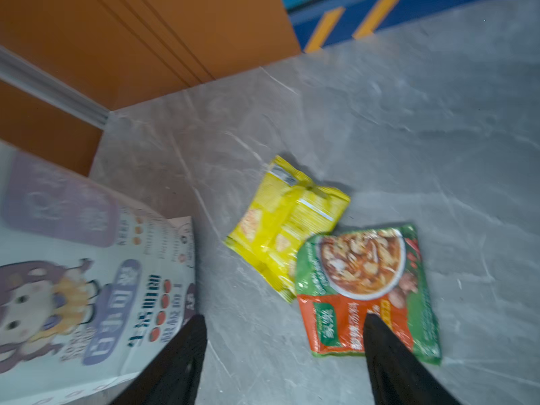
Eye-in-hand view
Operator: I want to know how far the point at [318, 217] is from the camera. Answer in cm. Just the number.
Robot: 27.9
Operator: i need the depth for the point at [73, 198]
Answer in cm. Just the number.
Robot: 21.7
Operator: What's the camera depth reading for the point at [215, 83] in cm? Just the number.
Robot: 49.2
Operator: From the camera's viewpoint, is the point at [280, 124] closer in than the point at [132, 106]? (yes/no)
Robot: Yes.
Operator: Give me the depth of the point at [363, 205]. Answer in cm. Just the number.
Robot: 28.1
